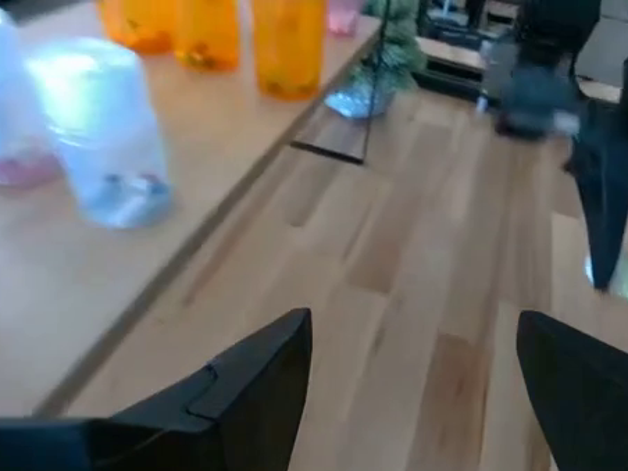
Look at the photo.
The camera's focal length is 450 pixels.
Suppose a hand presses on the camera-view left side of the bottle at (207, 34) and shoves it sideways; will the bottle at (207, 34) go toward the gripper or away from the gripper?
toward the gripper

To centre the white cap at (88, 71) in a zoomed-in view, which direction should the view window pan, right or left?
left

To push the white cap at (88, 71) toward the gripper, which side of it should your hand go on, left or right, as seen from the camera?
left

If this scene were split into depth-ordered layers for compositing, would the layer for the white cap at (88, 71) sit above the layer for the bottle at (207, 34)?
yes

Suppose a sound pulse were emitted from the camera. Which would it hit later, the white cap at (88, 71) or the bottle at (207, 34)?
the bottle

